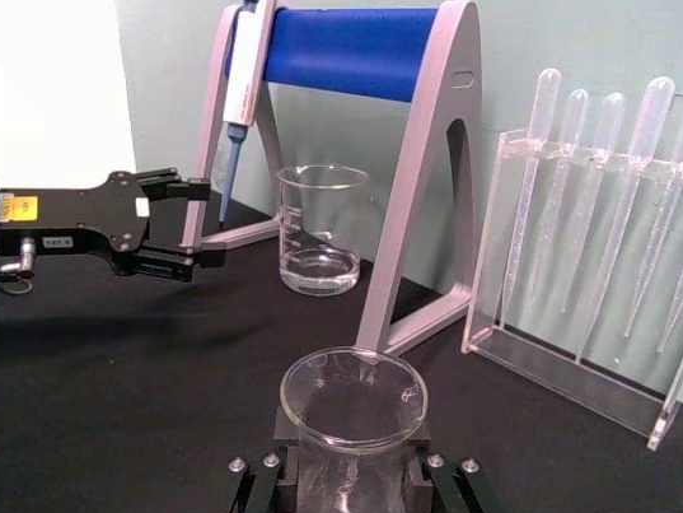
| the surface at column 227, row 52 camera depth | 50.6 centimeters |
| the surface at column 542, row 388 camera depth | 38.7 centimeters |
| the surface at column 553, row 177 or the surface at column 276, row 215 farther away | the surface at column 276, row 215 |
